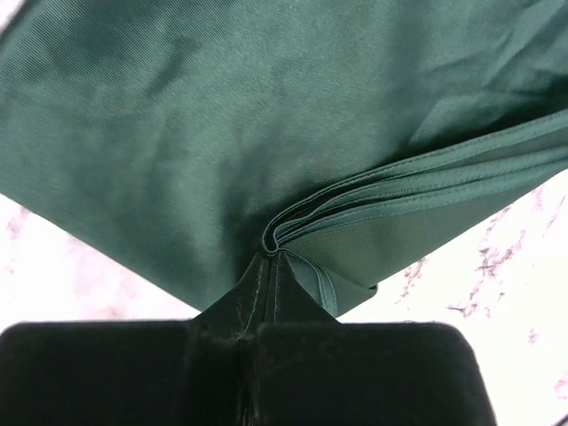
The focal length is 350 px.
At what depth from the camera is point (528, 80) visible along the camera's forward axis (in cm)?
17.5

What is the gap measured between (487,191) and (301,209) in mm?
105

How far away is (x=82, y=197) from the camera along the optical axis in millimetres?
144

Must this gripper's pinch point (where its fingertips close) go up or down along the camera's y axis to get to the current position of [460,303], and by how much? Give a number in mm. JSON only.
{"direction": "down", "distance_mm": 36}

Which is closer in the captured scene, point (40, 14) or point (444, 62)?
point (40, 14)

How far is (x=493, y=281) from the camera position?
0.22 m

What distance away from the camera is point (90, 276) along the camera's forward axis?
0.16 meters

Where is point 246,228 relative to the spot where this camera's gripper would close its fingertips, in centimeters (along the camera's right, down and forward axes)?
(-1.4, -1.3, 2.2)

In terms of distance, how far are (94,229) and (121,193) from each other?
0.02 meters

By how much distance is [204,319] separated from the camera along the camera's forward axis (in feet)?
0.27

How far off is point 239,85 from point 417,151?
9.5cm

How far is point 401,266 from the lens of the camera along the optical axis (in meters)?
0.20

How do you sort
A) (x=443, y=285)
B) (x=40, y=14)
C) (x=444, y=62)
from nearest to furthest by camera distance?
(x=40, y=14) < (x=444, y=62) < (x=443, y=285)

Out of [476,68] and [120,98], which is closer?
[120,98]

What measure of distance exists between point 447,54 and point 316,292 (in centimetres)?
13.4

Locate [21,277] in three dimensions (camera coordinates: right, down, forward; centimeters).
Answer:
(-11.5, 2.7, 15.0)

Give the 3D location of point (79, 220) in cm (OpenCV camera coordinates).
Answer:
(-8.8, 0.2, 14.7)

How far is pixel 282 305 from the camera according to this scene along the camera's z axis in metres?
0.09

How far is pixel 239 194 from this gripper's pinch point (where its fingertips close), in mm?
37

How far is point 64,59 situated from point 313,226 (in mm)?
125

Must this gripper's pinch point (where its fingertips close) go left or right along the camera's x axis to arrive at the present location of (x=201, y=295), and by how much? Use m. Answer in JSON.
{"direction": "left", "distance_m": 0.036}

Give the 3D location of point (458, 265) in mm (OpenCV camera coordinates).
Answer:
(102, 30, 206)

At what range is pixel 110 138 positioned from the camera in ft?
0.46

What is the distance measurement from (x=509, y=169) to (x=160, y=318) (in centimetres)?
20.1

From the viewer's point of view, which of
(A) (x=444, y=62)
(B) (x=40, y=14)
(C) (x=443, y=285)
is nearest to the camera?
(B) (x=40, y=14)

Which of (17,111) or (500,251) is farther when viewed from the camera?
(500,251)

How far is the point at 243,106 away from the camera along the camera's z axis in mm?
150
